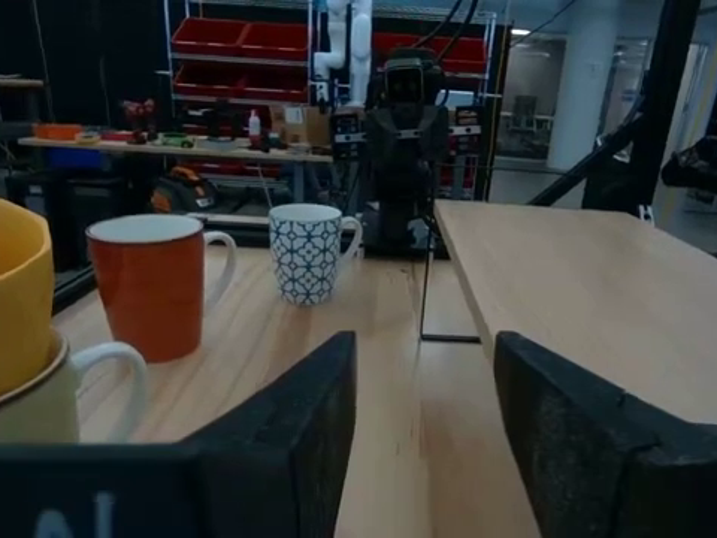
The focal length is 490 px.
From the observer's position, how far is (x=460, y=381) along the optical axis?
0.433 meters

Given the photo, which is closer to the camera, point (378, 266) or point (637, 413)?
point (637, 413)

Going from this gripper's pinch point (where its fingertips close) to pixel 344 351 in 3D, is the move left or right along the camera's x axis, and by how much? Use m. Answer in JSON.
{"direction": "left", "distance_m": 0.020}

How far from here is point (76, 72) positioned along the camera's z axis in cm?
356.4

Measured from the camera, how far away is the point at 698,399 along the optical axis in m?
0.162

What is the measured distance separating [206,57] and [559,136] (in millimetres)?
3241

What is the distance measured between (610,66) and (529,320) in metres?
5.121

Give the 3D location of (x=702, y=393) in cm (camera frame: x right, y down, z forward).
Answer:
(12.5, 4.5, 16.6)

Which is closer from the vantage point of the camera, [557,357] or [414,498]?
[557,357]

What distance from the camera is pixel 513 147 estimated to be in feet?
15.232

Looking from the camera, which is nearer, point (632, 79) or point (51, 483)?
point (51, 483)

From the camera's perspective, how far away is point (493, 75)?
3875mm

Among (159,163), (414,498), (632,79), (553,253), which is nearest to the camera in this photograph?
(414,498)

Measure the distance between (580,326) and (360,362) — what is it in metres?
0.272

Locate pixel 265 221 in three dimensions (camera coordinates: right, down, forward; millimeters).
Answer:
(-162, -82, 860)

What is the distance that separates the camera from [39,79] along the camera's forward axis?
3543 millimetres

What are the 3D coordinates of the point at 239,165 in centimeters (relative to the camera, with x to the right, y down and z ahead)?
(-76.3, -67.1, 319.0)

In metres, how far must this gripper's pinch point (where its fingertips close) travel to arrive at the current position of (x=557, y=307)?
0.160

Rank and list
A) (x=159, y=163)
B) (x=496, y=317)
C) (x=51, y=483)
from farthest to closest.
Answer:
1. (x=159, y=163)
2. (x=496, y=317)
3. (x=51, y=483)

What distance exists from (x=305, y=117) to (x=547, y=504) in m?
3.081

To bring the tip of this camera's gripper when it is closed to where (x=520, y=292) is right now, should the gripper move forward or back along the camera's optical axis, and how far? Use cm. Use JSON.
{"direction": "forward", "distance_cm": 15.4}

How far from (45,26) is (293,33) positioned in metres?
1.690

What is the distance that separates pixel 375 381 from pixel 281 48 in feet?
11.873

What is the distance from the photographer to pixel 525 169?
4.667m

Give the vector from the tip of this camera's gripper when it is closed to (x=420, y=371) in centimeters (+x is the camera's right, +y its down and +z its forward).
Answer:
(4.1, 7.6, 34.2)

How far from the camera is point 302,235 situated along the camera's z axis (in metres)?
0.548

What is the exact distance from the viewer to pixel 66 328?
50.5 centimetres
